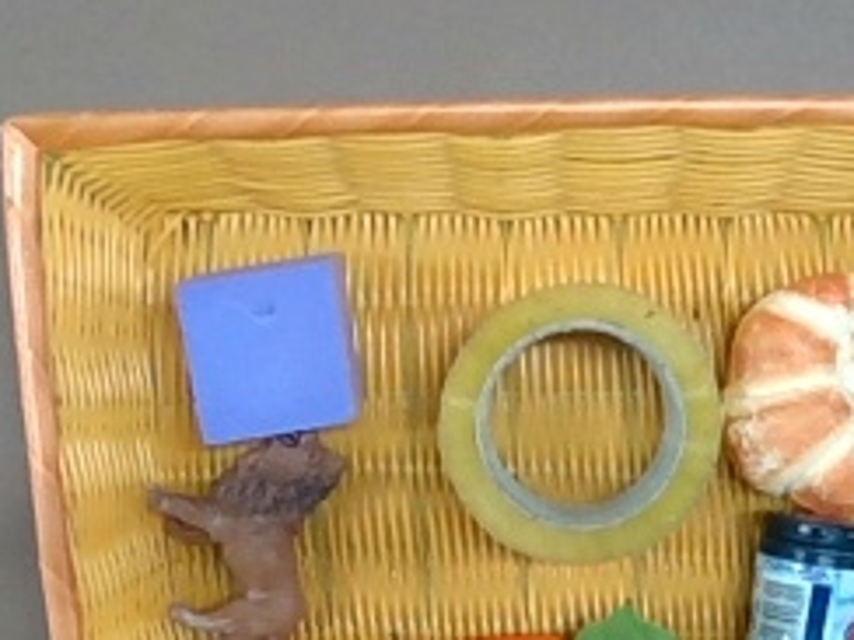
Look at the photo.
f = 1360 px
The scene depth at the yellow tray at 687,201 is 558 mm.
The tape at 540,526 is roughly 111 mm across.
The scene depth at the tape at 540,526 is 554 mm.
